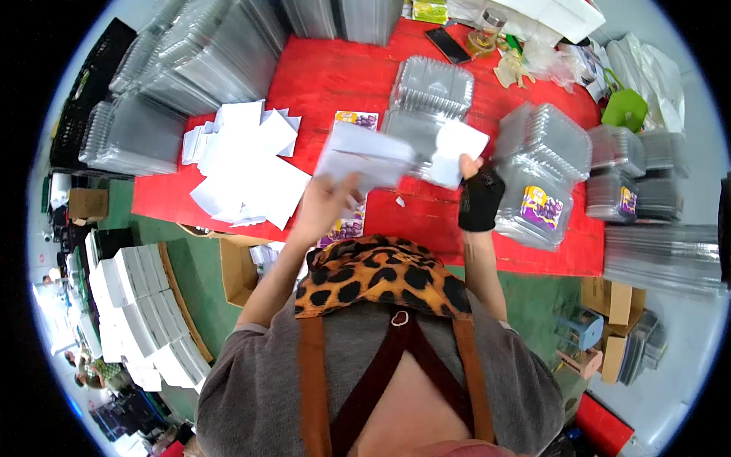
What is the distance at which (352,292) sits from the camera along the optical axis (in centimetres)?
24.1

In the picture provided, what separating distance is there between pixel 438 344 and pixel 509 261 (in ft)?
1.683

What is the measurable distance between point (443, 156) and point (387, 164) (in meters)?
0.081

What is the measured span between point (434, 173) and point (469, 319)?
20.4 cm

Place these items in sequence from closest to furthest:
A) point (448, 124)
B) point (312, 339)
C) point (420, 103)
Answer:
point (312, 339), point (448, 124), point (420, 103)

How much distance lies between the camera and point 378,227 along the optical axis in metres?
0.583

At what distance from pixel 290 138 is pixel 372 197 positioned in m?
0.266

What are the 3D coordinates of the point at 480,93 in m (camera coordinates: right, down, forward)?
(0.296, -0.413, 0.566)

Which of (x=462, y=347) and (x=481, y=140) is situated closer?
(x=462, y=347)

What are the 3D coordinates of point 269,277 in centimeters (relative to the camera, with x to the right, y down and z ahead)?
(-17.8, 7.4, 33.6)

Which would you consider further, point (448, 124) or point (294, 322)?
point (448, 124)

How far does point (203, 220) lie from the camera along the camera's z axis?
559 mm

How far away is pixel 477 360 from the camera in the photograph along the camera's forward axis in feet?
0.609

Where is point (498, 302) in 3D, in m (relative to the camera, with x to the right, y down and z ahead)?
(0.214, 0.129, 0.372)

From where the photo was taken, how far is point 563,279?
5.518 ft

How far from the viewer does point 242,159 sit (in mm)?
540

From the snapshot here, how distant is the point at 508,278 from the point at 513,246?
1412 mm

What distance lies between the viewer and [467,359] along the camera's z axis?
0.609 feet

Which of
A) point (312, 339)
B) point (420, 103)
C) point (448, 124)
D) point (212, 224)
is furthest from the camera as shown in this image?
point (212, 224)

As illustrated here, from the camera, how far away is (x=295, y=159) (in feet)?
1.847

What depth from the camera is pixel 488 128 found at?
0.570m

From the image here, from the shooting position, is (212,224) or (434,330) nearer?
(434,330)

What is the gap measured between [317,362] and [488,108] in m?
0.716
